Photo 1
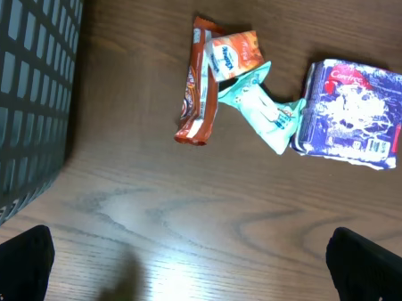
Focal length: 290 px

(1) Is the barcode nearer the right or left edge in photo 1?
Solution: Right
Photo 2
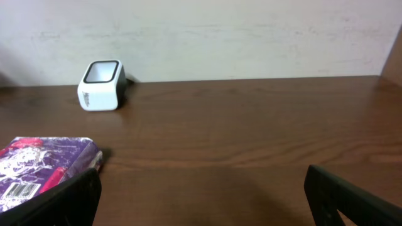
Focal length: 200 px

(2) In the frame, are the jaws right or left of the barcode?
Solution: Right
